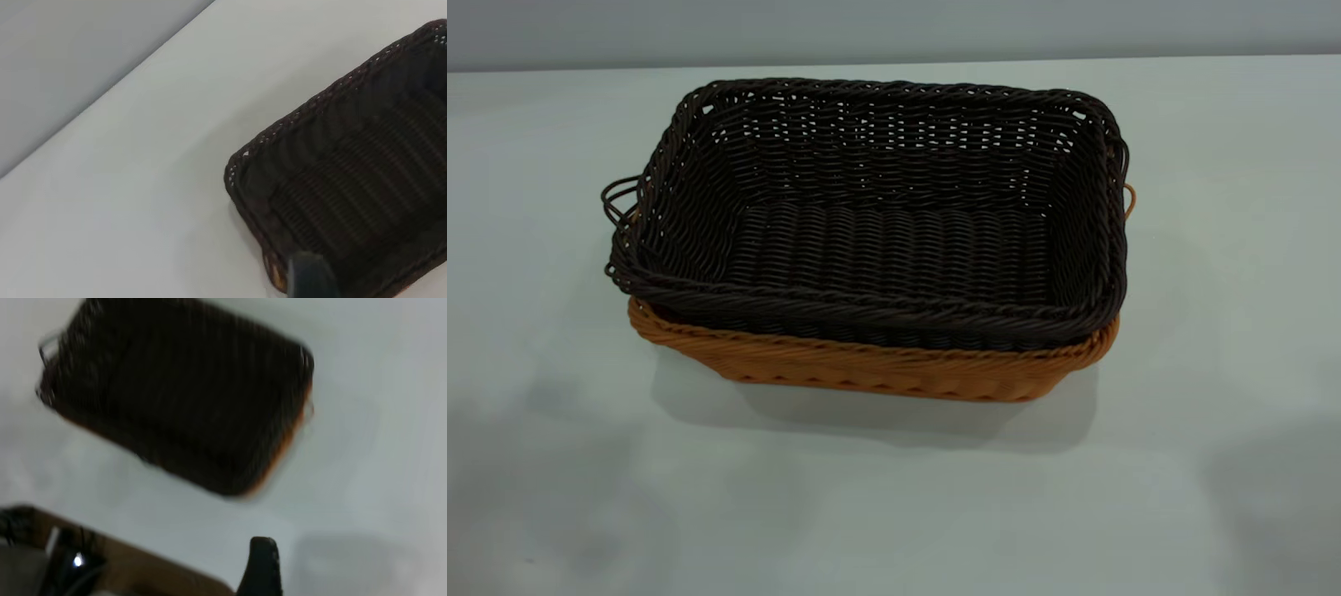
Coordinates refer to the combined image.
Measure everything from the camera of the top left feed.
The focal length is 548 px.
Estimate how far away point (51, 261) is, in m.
0.703
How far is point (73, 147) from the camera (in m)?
0.754
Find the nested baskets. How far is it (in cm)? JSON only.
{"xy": [380, 195], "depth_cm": 60.5}
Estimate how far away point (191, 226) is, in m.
0.691
